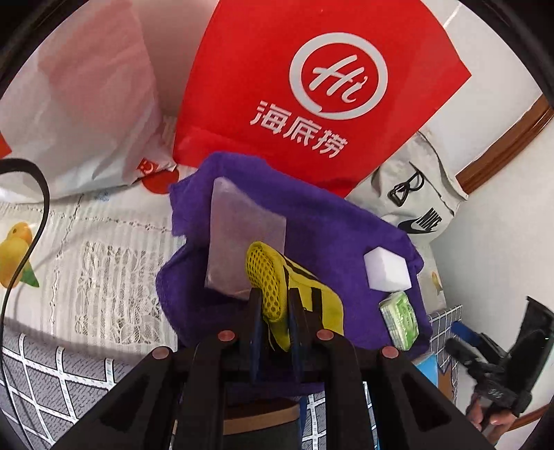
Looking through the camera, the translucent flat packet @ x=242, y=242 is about 7.1in away.
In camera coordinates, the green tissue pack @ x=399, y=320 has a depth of 8.9in.
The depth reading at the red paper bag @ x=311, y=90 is 5.5in.
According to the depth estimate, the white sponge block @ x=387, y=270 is 9.7in from the camera.
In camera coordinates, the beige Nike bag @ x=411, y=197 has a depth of 10.6in.
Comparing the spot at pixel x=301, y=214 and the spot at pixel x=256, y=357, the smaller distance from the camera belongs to the spot at pixel x=256, y=357.
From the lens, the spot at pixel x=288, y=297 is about 4.5in away.
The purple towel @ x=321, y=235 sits 10.0in from the camera.
